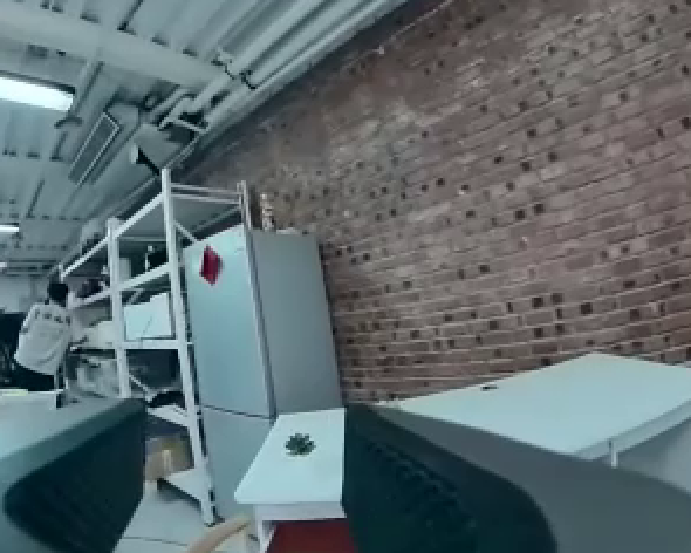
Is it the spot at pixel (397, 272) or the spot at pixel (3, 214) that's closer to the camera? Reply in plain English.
For the spot at pixel (397, 272) versus the spot at pixel (3, 214), closer to the camera is the spot at pixel (397, 272).
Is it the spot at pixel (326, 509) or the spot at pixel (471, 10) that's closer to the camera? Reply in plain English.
For the spot at pixel (326, 509) versus the spot at pixel (471, 10), closer to the camera is the spot at pixel (326, 509).
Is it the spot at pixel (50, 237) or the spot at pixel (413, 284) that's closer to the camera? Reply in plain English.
For the spot at pixel (50, 237) versus the spot at pixel (413, 284), closer to the camera is the spot at pixel (413, 284).
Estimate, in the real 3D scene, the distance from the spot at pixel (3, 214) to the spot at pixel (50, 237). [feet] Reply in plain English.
The spot at pixel (3, 214) and the spot at pixel (50, 237) are 2.4 ft apart.
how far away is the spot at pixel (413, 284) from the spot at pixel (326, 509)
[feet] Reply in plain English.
The direct distance between the spot at pixel (326, 509) and the spot at pixel (413, 284) works out to 3.7 ft.
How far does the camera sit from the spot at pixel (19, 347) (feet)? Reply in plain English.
In this image, the depth of the spot at pixel (19, 347) is roughly 7.1 ft.
